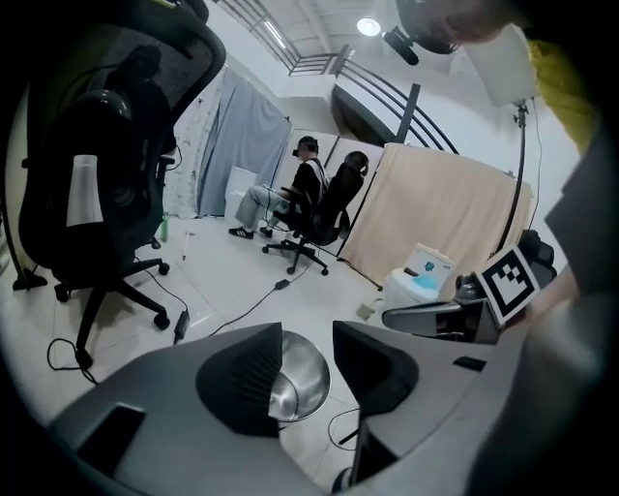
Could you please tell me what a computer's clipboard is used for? It temporarily holds content that has been copied or cut so that it can be pasted elsewhere.
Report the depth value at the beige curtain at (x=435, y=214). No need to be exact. approximately 4 ft
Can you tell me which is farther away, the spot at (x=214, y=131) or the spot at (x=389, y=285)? the spot at (x=214, y=131)
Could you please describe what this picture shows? A wide, round-edged view past two dark gripper jaws shows a bright room with office chairs, hanging cloths, cables on a pale floor and a person seated in the background.
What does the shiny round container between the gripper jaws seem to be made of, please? It seems to be made of metal.
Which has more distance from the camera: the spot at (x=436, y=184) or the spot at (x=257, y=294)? the spot at (x=436, y=184)
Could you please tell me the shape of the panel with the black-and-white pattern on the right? Roughly square.
